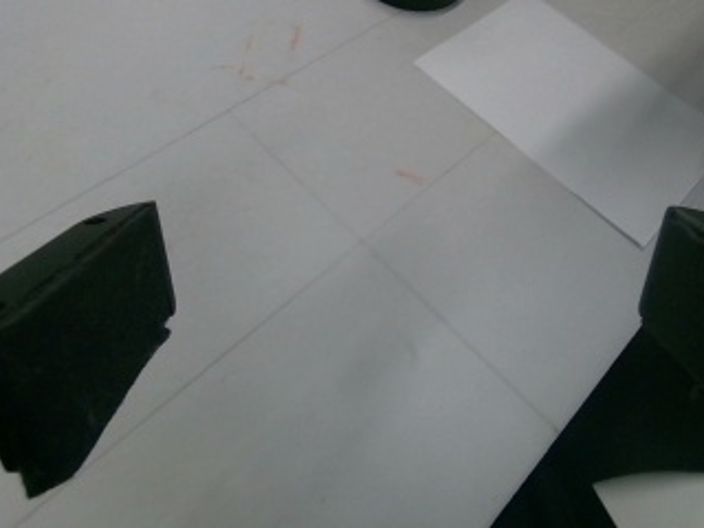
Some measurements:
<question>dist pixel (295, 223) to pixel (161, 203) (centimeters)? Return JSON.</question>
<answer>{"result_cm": 5.6}</answer>
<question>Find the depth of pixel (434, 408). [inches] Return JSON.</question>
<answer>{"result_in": 6.9}</answer>
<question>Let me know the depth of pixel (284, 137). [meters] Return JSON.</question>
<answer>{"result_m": 0.224}</answer>
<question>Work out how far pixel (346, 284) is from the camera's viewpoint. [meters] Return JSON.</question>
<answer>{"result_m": 0.194}</answer>
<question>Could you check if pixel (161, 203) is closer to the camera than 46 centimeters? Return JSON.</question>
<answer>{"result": true}</answer>
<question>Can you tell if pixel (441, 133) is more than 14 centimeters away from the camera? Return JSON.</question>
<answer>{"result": true}</answer>
